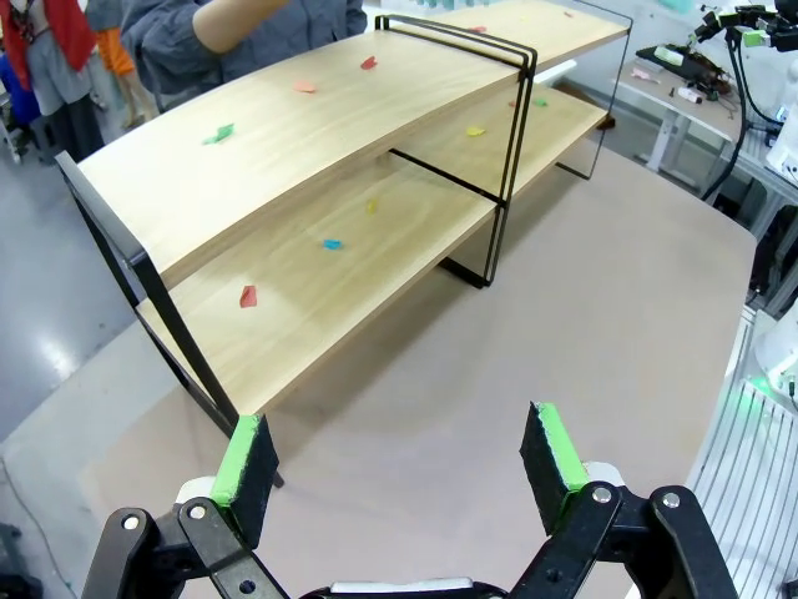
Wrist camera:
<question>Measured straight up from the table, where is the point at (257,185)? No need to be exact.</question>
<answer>34 cm</answer>
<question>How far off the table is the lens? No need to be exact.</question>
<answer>50 cm</answer>
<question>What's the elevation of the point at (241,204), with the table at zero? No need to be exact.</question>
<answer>34 cm</answer>
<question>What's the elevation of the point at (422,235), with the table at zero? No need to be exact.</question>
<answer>16 cm</answer>
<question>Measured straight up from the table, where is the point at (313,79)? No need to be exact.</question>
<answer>34 cm</answer>
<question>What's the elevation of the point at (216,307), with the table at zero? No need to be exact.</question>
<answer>16 cm</answer>
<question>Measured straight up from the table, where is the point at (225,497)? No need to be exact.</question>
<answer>40 cm</answer>
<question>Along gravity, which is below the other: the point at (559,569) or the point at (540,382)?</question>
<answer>the point at (540,382)</answer>
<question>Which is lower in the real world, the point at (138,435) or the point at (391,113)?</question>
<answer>the point at (138,435)</answer>
